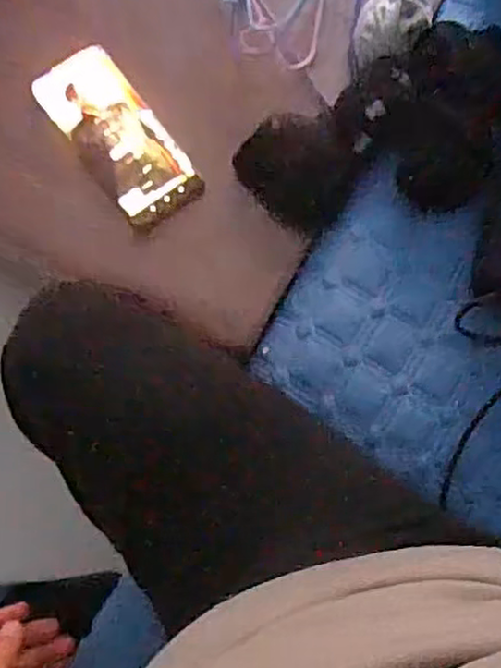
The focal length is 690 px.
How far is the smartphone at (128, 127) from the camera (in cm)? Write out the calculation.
Opposite edges: (57, 63), (175, 213)
Physical size across the line of sight ≈ 16.6 cm
Size in pixels = √((175 - 57)² + (213 - 63)²) = 191 px
Depth = focal length × physical size / size in pixels = 690 × 16.6 / 191 = 60.0 cm
